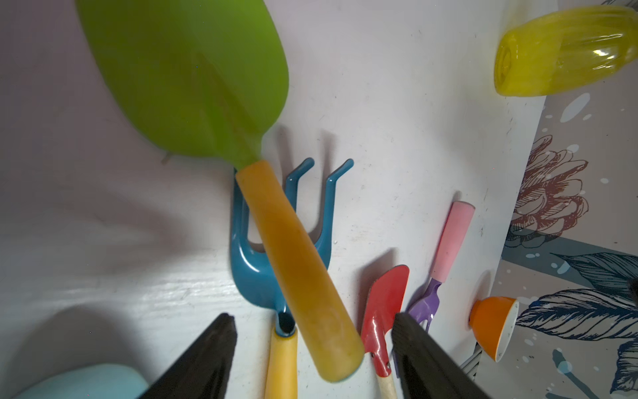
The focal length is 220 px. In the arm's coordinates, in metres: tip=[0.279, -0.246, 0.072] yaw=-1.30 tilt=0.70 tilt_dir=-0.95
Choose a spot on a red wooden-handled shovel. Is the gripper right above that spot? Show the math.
Red wooden-handled shovel: pixel (384, 297)
Where the gripper would land: (315, 321)
Error right in the image ~ 0.123 m
Error up in the image ~ -0.074 m, ignoring height (the point only appears above the landing spot because of the viewpoint)
Image right, in the arm's axes = (cos(yaw), sin(yaw)) = (cos(-1.30), sin(-1.30)) = (0.267, -0.964)
Image up, in the arm's axes = (-sin(yaw), cos(yaw)) = (0.964, 0.267)
Move = error right * image right + error up * image up = 0.123 * (0.267, -0.964) + (-0.074) * (0.964, 0.267) = (-0.038, -0.138) m
Target = tip + move = (0.279, -0.246) + (-0.038, -0.138) = (0.241, -0.384) m
Length of the move = sqrt((-0.038)**2 + (-0.138)**2) = 0.143 m
Lined up (within 0.02 m)? 0.143 >= 0.02, so no
